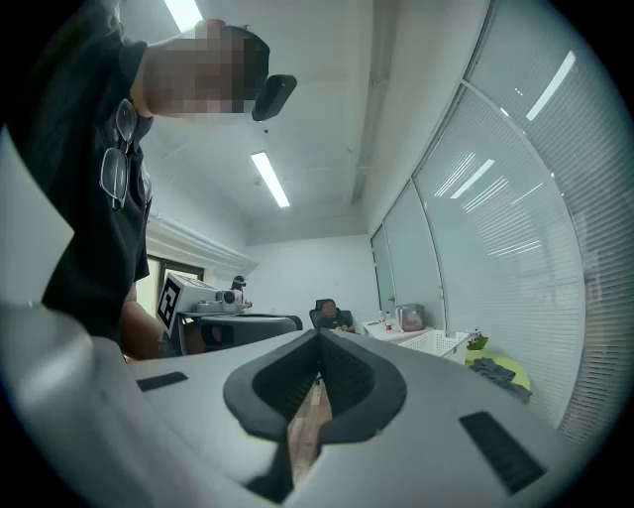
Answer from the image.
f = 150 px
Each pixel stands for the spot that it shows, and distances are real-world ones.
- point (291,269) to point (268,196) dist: 1.71 m.
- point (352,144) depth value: 2.01 m.
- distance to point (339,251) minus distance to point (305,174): 0.71 m.
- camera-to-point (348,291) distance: 3.13 m.
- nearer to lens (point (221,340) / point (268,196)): Point (221,340).
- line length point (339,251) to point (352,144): 2.15 m.
